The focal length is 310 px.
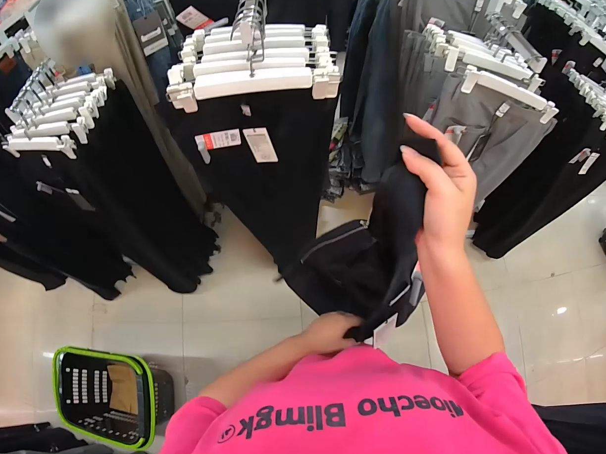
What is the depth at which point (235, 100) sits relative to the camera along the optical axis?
1.682ft

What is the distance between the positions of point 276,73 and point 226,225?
130.6 centimetres

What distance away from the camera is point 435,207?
0.247 m

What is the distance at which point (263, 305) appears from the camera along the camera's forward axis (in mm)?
1513

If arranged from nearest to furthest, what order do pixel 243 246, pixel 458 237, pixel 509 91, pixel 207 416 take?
pixel 458 237 → pixel 207 416 → pixel 509 91 → pixel 243 246

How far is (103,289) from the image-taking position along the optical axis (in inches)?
58.34

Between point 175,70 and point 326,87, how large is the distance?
0.894 feet

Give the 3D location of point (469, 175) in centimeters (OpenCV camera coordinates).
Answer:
(15.2, -5.0, 24.9)

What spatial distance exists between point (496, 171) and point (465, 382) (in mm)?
686

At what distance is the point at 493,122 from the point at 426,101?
174mm

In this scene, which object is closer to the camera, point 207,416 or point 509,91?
point 207,416

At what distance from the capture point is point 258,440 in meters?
0.212

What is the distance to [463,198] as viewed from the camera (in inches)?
9.70

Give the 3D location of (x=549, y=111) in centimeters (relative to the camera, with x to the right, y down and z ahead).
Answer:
(58.2, -28.8, 51.1)

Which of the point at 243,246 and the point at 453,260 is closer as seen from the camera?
the point at 453,260

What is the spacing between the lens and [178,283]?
1.324m

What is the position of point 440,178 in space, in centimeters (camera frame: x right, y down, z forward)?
(11.9, -4.4, 24.3)

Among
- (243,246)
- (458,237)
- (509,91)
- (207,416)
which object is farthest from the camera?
(243,246)

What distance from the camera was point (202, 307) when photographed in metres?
1.452

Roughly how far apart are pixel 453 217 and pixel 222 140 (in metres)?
0.492

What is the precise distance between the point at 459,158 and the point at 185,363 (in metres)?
1.554

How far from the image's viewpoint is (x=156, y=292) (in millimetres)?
1479

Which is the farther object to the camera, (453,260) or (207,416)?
(207,416)
